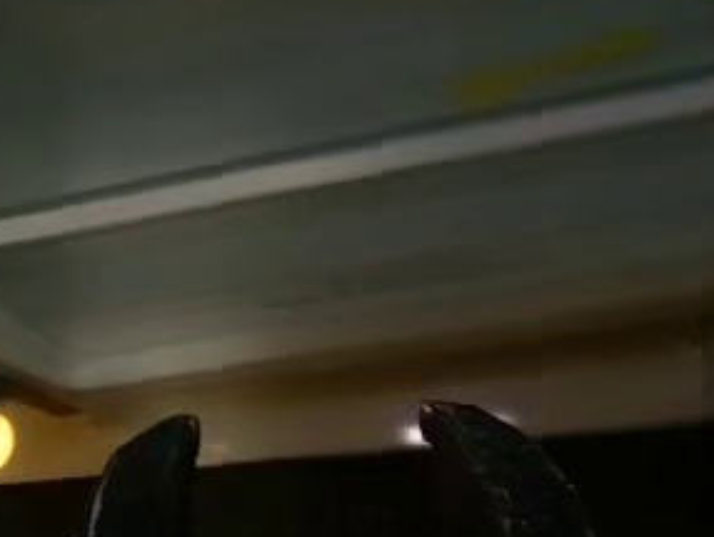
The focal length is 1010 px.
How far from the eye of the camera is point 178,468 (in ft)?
0.31

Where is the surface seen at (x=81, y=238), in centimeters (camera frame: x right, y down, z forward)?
(-13.2, -1.4, 47.2)

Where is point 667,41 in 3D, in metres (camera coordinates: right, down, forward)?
(0.132, -0.098, 0.457)

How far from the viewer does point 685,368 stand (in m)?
0.70

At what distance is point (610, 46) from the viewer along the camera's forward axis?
1.514 feet

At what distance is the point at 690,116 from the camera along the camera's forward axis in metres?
0.45

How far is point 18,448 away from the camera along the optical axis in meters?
0.77

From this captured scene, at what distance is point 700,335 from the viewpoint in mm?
710

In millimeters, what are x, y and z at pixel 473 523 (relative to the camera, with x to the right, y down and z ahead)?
(10, 23, 91)

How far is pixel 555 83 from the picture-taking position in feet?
1.52

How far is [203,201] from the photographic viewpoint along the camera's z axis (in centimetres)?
44.4

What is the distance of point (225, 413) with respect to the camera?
29.38 inches
